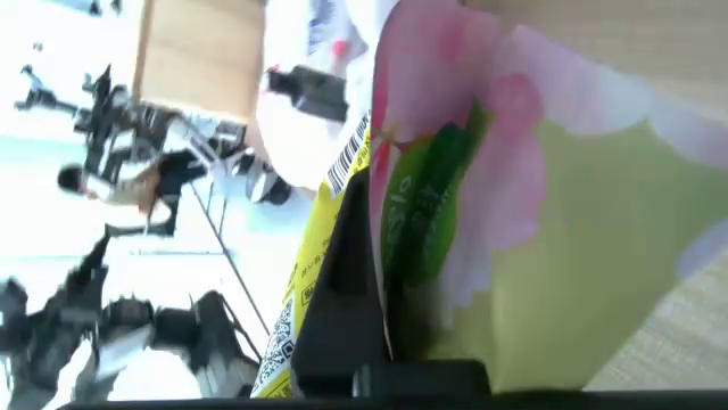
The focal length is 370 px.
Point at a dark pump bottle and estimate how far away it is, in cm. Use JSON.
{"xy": [312, 87], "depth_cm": 53.1}
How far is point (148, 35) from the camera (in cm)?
79.2
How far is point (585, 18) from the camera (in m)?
0.311
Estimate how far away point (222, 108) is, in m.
0.938
